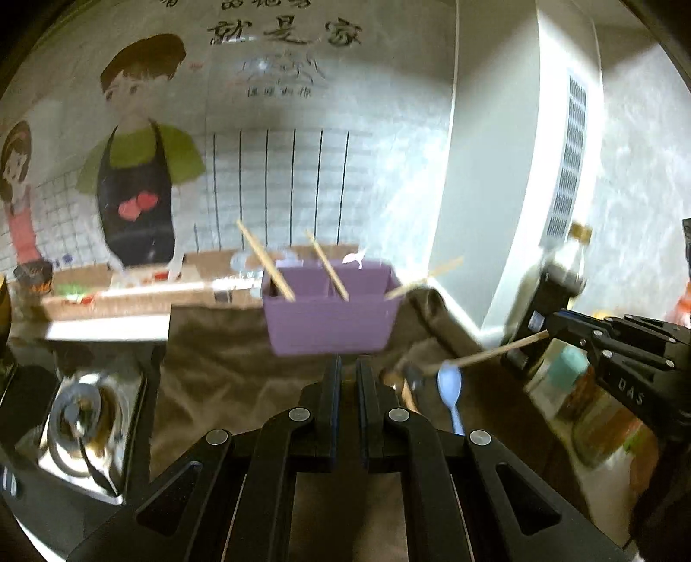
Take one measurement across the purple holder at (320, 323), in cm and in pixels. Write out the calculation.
Actual size ≈ 17.5 cm
Edge pixels: (264, 311), (399, 304)
Size in the image = √((399 − 264)² + (311 − 304)²) = 135 px
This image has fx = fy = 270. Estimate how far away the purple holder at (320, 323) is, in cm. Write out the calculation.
Distance from the camera = focal length × actual size ÷ size in the image = 270 × 17.5 ÷ 135 = 35.0 cm
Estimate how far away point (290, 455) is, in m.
0.061
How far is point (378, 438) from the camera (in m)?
0.070
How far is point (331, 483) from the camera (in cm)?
22.3
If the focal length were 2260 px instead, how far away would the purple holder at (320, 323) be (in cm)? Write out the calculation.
Distance from the camera = focal length × actual size ÷ size in the image = 2260 × 17.5 ÷ 135 = 293.0 cm
